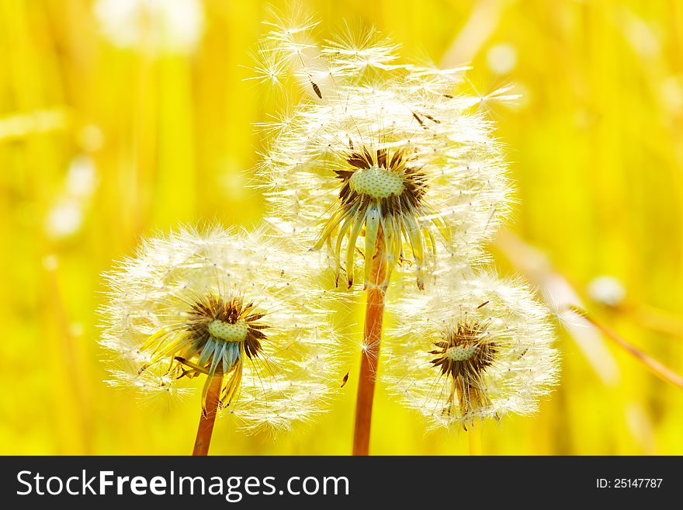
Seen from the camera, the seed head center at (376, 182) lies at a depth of 18 cm.
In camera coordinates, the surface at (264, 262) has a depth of 19 cm.
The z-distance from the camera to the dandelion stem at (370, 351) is 17 cm.
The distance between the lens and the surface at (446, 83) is 20 cm.
